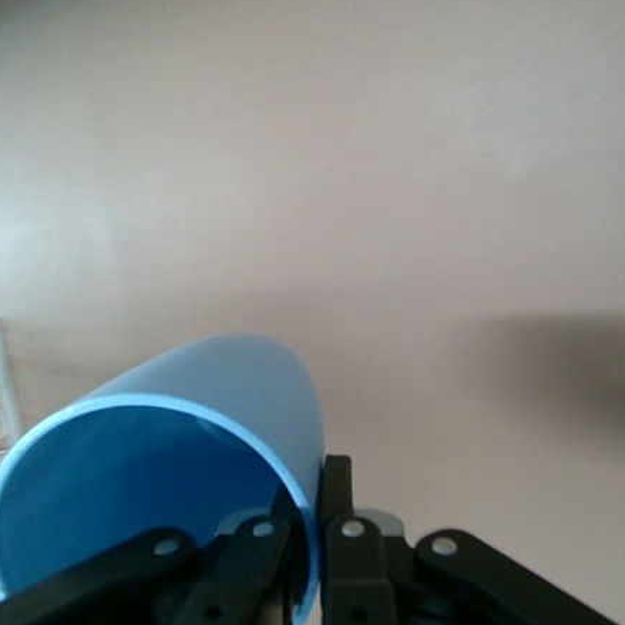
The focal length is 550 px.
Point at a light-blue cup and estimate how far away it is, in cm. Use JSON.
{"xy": [190, 442], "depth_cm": 21.7}
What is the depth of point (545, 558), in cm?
37.7
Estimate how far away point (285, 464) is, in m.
0.127
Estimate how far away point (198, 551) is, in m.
0.116
